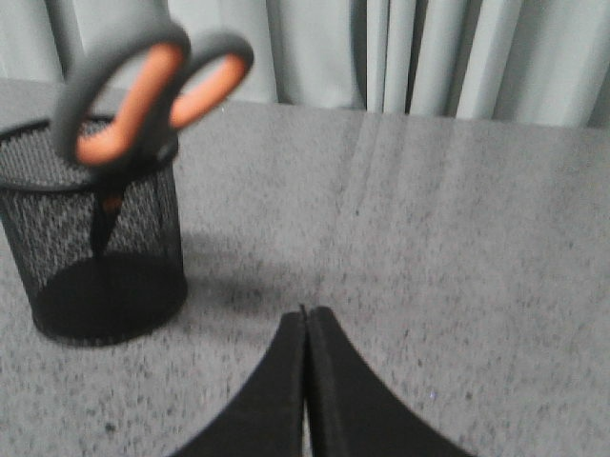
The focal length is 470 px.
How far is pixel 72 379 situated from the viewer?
21.9 centimetres

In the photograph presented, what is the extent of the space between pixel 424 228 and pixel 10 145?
0.264 meters

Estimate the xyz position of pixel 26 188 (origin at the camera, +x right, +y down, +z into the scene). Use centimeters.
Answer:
(-11.0, -1.2, 18.3)

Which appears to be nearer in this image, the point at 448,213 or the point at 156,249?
the point at 156,249

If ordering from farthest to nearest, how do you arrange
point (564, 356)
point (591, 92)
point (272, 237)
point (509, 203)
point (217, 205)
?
point (591, 92) > point (509, 203) > point (217, 205) > point (272, 237) > point (564, 356)

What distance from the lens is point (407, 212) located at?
1.202 feet

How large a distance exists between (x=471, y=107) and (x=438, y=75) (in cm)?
5.6

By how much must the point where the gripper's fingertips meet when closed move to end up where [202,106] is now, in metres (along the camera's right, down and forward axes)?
(-0.044, -0.078, 0.076)

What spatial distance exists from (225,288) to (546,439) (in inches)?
7.03

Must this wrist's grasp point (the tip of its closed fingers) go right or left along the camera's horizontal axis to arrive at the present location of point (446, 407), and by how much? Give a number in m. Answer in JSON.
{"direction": "right", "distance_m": 0.063}

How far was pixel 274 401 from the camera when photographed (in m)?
0.075

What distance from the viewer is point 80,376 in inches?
8.67

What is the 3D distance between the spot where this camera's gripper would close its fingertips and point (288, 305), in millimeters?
153

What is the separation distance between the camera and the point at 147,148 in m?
0.193

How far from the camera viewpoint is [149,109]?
166mm

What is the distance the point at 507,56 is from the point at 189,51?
1.669 ft

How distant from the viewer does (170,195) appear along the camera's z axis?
0.744 ft

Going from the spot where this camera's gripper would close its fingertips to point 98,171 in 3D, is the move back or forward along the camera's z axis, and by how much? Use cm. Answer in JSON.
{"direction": "forward", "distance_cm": 6.8}

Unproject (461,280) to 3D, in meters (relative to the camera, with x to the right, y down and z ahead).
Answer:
(0.097, 0.039, 0.297)

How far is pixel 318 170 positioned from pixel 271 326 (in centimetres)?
19.9

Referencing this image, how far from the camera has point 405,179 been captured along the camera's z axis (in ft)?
1.363

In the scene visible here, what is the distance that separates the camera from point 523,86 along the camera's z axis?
0.591m

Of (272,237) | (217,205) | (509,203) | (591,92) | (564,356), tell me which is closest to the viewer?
(564,356)

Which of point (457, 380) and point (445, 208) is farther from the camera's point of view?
point (445, 208)

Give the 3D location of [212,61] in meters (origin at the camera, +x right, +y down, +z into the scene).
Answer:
(-0.034, -0.056, 0.167)

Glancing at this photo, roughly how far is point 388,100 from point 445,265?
1.078 ft

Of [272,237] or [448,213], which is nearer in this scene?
[272,237]
